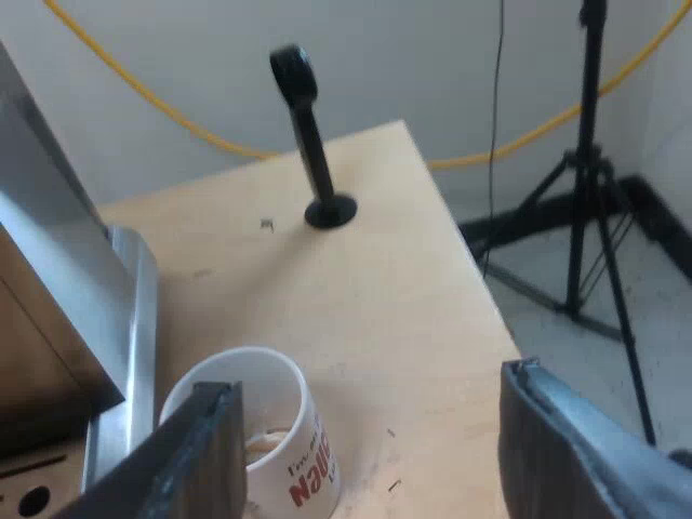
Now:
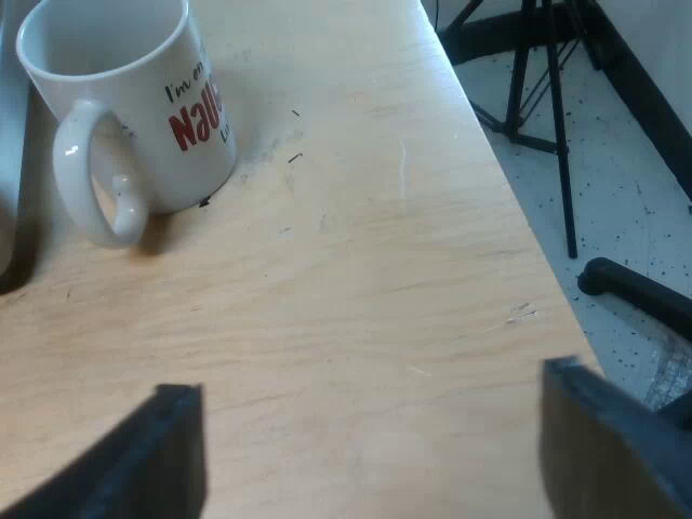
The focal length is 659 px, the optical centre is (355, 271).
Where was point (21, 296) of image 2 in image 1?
out of view
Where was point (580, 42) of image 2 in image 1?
[633, 220]
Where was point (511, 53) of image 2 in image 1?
[564, 231]
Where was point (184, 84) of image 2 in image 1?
[303, 459]
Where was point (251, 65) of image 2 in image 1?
[346, 378]
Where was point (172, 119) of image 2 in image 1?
[292, 488]
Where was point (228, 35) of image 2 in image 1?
[323, 345]
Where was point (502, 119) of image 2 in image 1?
[562, 300]
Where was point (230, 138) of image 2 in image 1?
[336, 474]
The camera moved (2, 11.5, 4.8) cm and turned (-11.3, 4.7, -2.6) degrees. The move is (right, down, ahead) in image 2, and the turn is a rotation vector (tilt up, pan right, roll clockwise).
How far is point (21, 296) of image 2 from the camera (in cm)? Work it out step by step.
Same point in image 1: out of view, so can't triangulate
Estimated depth ≈ 34.1 cm
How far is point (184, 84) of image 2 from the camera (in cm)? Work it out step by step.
Same point in image 1: (303, 459)
Lens distortion: small
Corrected for the turn = (303, 459) rotated by (11.3, -4.7, 2.6) degrees = (245, 322)
Parallax in y = 322 - 84 = 238 px
Pixels from centre = 322 - 271 = 51 px
Depth = (focal length · move down - pixels from centre · move ahead) / parallax = (659 · 11.5 - 51 · 4.8) / 238 = (7578.5 - 244.8) / 238 = 7333.7 / 238 = 30.8 cm
